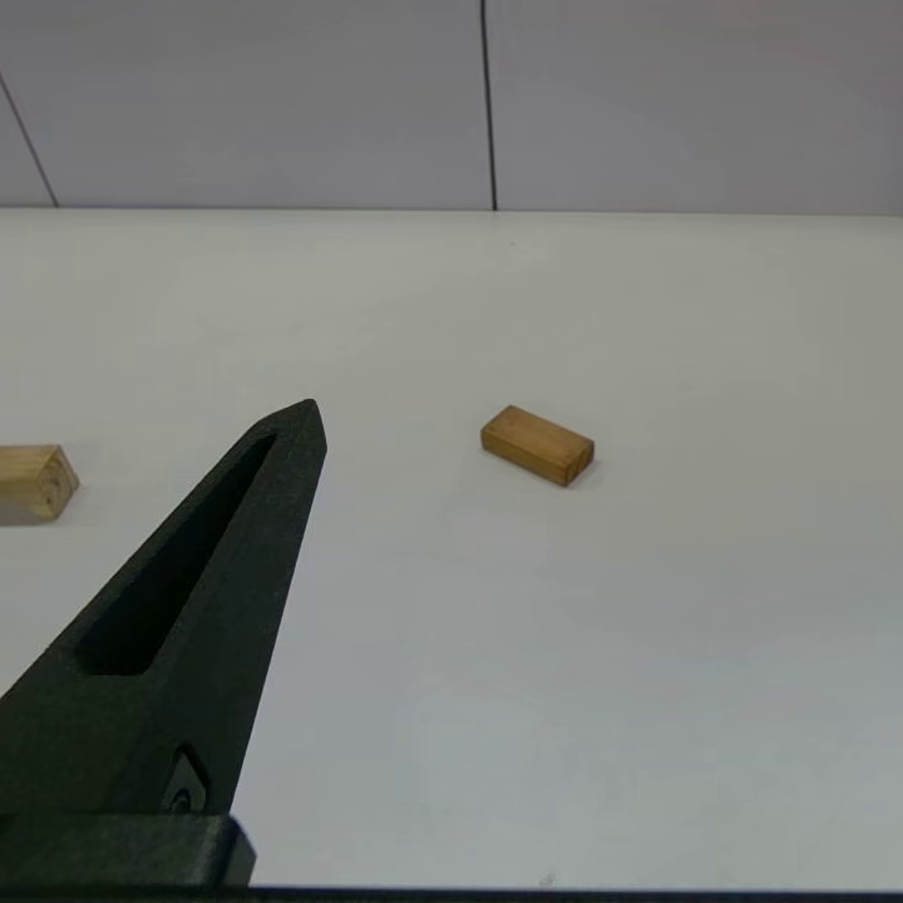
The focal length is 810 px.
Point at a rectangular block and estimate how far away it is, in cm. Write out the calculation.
Location: (542, 447)
Opposite edges: (489, 422), (585, 467)
Span in the image = √((585 - 489)² + (467 - 422)²) = 106 px
True span ≈ 6.2 cm
Distance from the camera = focal length · true span / span in the image = 810 · 6.2 / 106 = 47.4 cm
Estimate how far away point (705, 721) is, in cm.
33.0
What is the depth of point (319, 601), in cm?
38.2
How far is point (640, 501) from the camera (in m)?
0.43
